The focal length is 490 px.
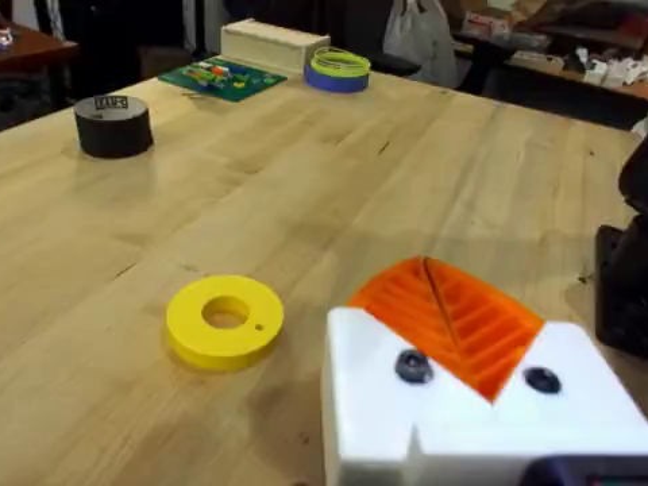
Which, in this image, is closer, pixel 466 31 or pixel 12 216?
pixel 12 216

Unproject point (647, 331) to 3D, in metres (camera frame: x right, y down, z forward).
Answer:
(0.267, 0.073, 0.416)

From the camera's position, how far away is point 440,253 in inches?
19.44

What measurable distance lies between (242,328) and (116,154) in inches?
12.99

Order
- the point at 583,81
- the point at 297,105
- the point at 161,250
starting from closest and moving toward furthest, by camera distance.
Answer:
the point at 161,250, the point at 297,105, the point at 583,81

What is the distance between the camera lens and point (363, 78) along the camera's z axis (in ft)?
2.851

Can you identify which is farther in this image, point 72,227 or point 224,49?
point 224,49

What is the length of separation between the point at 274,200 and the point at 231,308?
184 millimetres

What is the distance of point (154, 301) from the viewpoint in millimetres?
390

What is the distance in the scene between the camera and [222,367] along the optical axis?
13.39 inches

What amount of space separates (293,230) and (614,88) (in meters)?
1.536

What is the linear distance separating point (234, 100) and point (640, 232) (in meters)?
0.575

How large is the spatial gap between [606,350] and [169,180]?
457 mm

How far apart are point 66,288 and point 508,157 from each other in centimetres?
59.3

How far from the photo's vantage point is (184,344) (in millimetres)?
339

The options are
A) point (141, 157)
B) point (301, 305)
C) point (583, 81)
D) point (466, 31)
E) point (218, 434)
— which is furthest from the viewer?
point (466, 31)

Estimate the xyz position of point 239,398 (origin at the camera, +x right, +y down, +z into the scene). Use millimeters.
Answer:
(-57, 104, 326)

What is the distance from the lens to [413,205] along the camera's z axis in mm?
569

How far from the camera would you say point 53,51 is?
3.900 ft

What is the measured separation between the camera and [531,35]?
1808 mm

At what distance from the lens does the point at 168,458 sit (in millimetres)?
285

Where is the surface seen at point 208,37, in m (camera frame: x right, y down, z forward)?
(-0.600, -1.068, 2.541)

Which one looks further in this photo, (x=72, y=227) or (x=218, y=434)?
(x=72, y=227)
